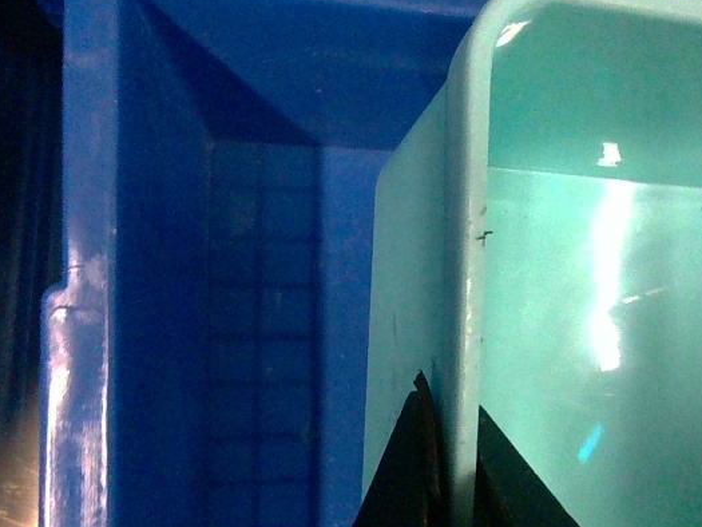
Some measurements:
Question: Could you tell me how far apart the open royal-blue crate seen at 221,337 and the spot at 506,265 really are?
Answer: 0.204m

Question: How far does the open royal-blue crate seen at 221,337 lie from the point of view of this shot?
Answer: 0.330m

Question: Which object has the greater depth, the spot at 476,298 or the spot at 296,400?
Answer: the spot at 296,400

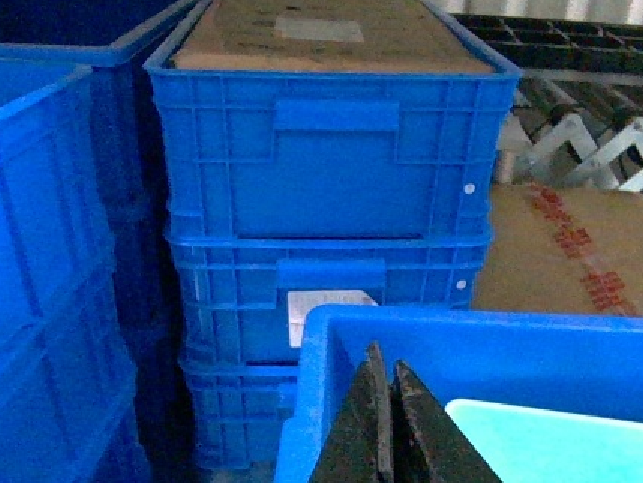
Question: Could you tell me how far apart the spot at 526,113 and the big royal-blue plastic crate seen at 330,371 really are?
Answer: 0.847m

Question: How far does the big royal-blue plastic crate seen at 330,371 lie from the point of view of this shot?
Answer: 0.401m

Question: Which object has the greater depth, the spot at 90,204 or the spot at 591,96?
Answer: the spot at 591,96

